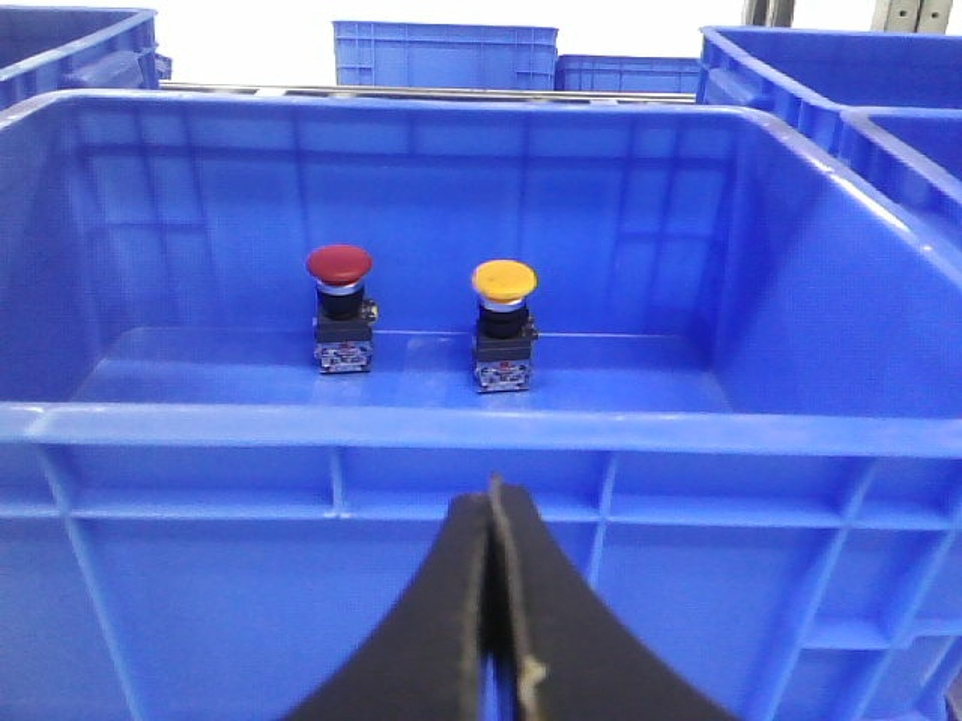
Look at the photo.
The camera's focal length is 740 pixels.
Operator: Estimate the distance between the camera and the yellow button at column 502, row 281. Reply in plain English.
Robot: About 43.4 cm.
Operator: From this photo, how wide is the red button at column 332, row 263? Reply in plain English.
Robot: About 3.8 cm, judging by the image.
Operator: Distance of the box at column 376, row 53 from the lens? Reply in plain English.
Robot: 146.1 cm.
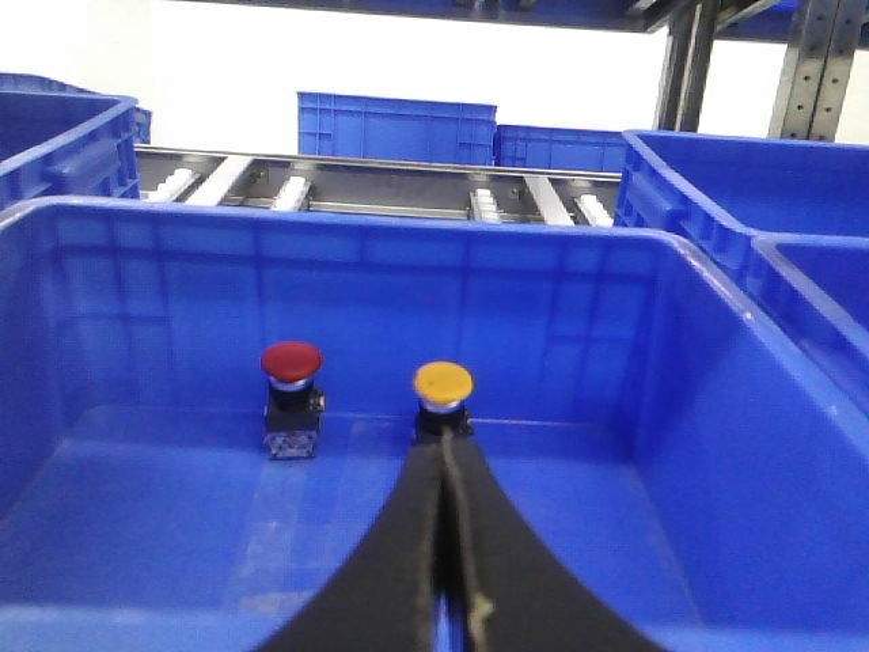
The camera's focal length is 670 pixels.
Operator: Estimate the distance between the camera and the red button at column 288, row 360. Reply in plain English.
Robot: About 43.5 cm.
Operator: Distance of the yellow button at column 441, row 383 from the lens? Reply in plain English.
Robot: 42.4 cm.
